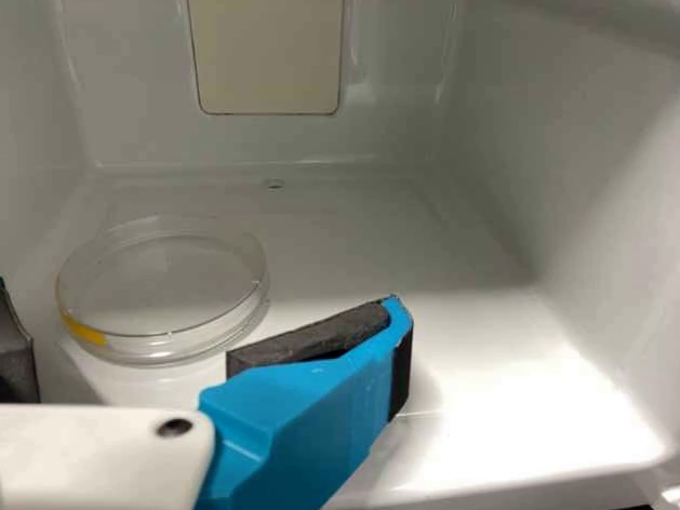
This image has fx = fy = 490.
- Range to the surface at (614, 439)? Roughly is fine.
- 19 cm
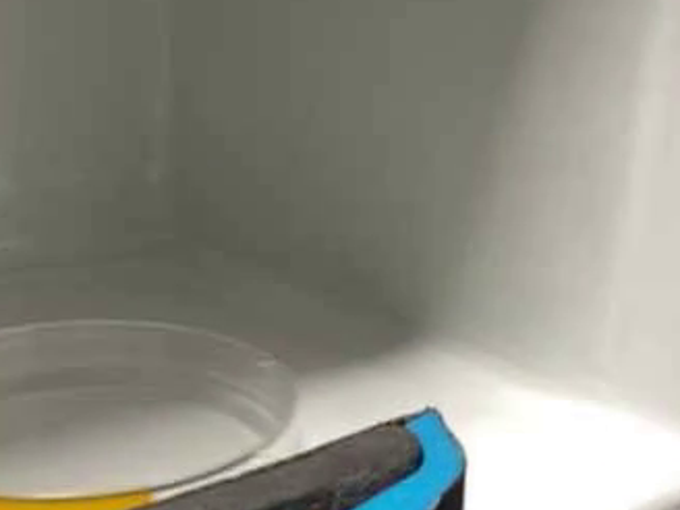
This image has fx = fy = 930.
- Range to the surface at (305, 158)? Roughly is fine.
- 31 cm
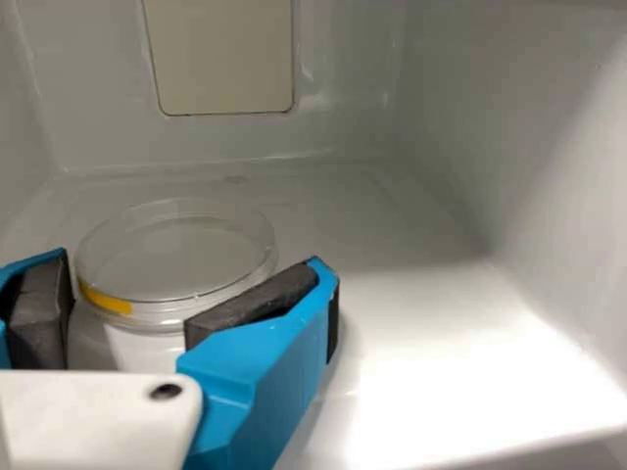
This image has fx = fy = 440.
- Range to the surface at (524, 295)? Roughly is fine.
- 19 cm
